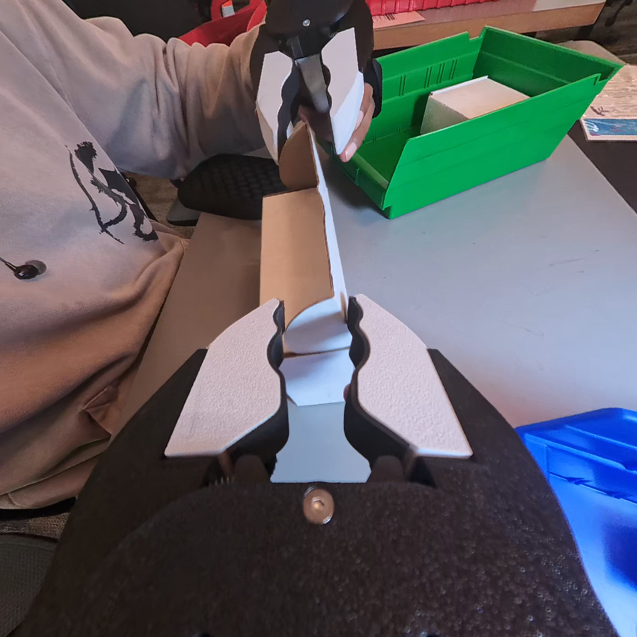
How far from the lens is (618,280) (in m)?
0.273

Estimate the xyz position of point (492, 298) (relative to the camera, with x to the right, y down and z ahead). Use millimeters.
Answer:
(180, -20, 277)

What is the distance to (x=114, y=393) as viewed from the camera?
0.271 meters

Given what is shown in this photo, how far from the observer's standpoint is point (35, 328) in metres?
0.228

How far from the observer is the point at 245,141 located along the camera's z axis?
0.394 metres

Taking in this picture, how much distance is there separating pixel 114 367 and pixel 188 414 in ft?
0.842

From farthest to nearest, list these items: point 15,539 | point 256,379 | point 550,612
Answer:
1. point 15,539
2. point 256,379
3. point 550,612

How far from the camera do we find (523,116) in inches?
11.55

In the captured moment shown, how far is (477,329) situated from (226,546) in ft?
0.908

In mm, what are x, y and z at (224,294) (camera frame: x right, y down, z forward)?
(-110, -29, 314)

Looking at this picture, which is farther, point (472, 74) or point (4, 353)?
point (472, 74)

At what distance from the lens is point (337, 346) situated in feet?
0.481

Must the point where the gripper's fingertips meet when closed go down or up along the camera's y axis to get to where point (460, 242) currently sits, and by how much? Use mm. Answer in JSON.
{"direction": "up", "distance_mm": 83}

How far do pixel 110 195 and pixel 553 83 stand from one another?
57.9 cm

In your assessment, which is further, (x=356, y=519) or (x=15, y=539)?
(x=15, y=539)

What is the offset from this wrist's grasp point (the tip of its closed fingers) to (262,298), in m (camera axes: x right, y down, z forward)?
(-0.034, -0.004, 0.020)

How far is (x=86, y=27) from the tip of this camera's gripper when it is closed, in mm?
439

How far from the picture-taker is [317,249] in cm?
16.4

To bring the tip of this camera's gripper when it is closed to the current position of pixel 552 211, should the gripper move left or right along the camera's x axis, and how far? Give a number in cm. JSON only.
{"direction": "right", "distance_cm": 29.2}

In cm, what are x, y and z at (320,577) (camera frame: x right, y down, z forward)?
(0.0, 4.0, 4.1)

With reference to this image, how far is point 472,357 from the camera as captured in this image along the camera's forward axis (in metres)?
0.246

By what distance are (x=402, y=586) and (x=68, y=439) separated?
1.090ft

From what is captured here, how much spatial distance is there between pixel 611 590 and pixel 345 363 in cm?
21.2

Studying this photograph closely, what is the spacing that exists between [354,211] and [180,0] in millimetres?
1128

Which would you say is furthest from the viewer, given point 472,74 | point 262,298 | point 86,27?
point 472,74

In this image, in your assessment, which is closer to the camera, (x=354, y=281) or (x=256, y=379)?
(x=256, y=379)

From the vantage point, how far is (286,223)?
0.613ft
